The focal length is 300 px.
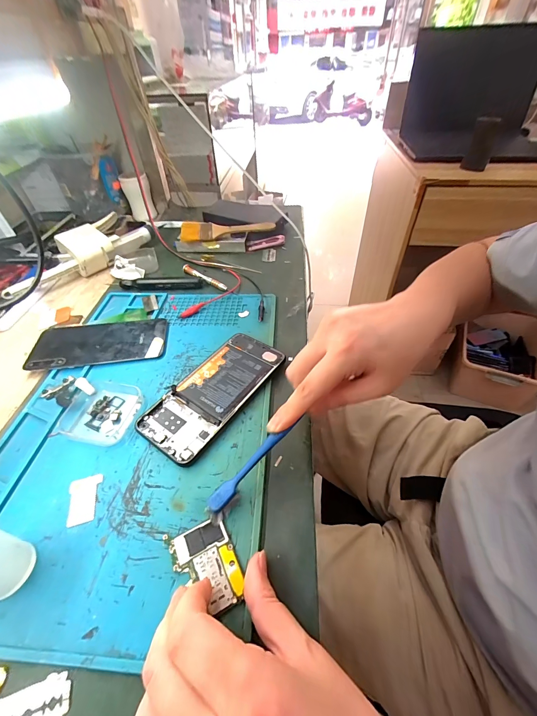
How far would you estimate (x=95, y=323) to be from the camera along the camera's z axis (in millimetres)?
391

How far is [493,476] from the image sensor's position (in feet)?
1.07

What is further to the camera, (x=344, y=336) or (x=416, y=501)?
(x=416, y=501)

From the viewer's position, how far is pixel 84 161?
20.93 inches

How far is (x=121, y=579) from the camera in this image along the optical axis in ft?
0.67

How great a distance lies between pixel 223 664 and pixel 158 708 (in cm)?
3.6

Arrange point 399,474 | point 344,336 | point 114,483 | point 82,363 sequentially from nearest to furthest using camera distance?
point 344,336 < point 114,483 < point 82,363 < point 399,474

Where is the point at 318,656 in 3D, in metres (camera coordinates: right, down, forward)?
(0.027, 0.160, 0.159)

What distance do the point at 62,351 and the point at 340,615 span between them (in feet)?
1.48

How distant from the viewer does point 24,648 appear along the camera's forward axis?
18.1cm

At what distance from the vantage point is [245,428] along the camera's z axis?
0.924ft

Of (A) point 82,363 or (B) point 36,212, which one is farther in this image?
(B) point 36,212

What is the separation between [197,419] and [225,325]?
0.15 m

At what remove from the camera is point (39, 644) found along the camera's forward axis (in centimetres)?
18.2

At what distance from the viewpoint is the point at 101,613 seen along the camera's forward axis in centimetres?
19.2

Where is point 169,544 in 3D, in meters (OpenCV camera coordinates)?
(-0.072, 0.136, 0.217)

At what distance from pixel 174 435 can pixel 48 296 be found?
35.8 centimetres

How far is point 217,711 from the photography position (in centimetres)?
12.3

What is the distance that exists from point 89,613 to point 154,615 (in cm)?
4.4

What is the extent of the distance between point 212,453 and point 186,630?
13.1 cm

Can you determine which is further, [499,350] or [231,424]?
[499,350]

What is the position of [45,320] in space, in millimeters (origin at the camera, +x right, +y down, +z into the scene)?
(-311, -52, 414)

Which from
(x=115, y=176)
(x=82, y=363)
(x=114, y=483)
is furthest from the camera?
(x=115, y=176)
